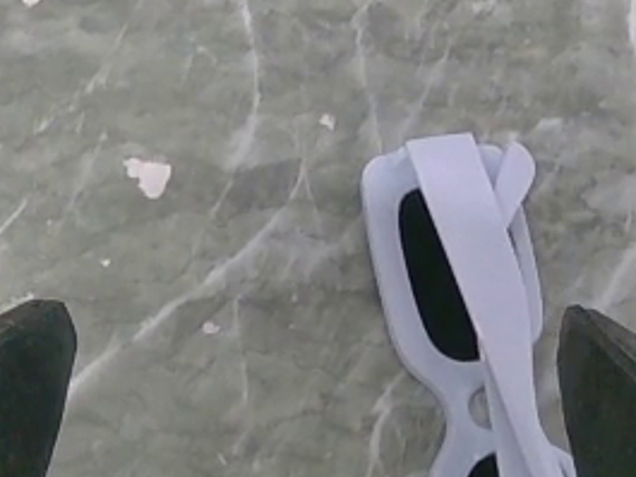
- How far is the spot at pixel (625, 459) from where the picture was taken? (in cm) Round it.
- 11 cm
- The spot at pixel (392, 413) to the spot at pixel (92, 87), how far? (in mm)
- 124 mm
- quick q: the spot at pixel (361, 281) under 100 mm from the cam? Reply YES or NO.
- NO
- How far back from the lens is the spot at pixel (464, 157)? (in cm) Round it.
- 25 cm
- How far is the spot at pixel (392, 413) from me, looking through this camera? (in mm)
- 247 mm
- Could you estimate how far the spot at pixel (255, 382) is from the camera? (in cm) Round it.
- 25 cm
